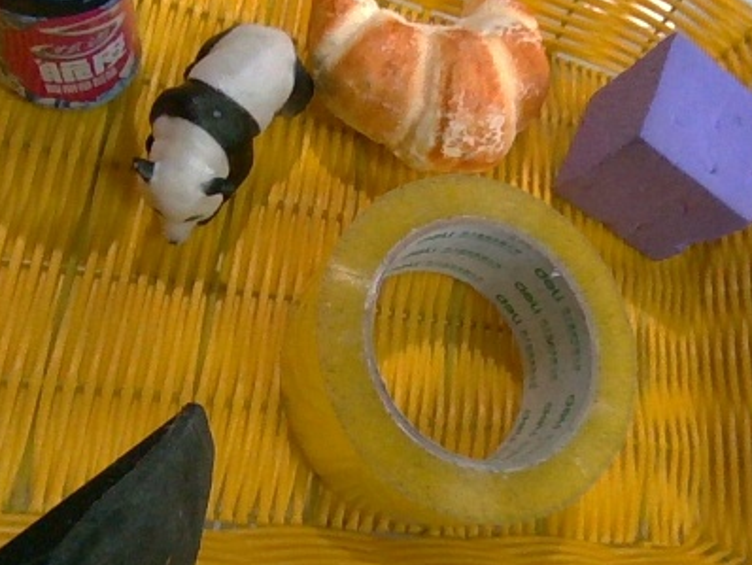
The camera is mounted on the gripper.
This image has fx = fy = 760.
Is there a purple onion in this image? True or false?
false

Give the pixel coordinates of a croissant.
(431, 80)

